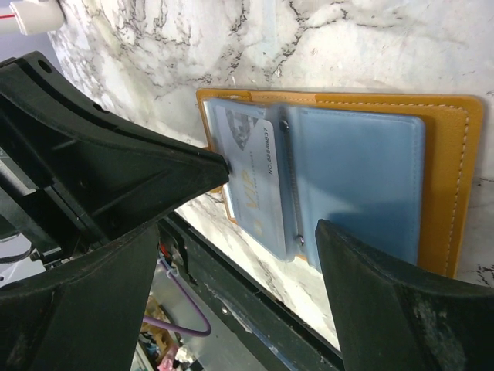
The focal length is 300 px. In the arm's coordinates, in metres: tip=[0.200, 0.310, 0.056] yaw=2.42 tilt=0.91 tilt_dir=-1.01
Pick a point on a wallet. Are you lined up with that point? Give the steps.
Wallet: pixel (306, 165)
Going straight down, the gripper lands at: (280, 202)
Error right in the picture ≈ 0.010 m
Error up in the picture ≈ 0.026 m
Picture right, in the arm's axes = (cos(yaw), sin(yaw)) = (cos(2.42), sin(2.42)) = (-0.751, 0.661)
Picture up, in the arm's axes = (-sin(yaw), cos(yaw)) = (-0.661, -0.751)
Move = error right · picture right + error up · picture up = 0.010 · (-0.751, 0.661) + 0.026 · (-0.661, -0.751) = (-0.025, -0.013) m
Target = tip + move = (0.200, 0.310) + (-0.025, -0.013) = (0.175, 0.297) m
Length of the move = √((-0.025)² + (-0.013)²) = 0.028 m
Lined up (within 0.02 m)? 0.028 ≥ 0.02, so no
